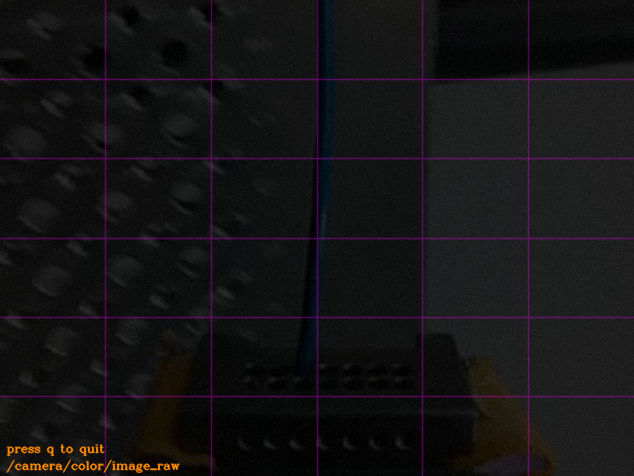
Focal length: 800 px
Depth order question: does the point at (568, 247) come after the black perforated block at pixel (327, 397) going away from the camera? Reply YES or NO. YES
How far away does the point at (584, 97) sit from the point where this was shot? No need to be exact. 29cm
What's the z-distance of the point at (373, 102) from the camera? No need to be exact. 23cm
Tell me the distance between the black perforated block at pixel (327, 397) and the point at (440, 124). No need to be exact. 19cm
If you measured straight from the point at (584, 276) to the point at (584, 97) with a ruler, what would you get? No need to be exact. 7cm
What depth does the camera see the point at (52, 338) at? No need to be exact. 23cm
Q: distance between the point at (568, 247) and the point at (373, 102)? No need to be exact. 12cm
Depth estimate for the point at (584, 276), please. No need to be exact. 32cm
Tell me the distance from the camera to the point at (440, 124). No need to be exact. 28cm
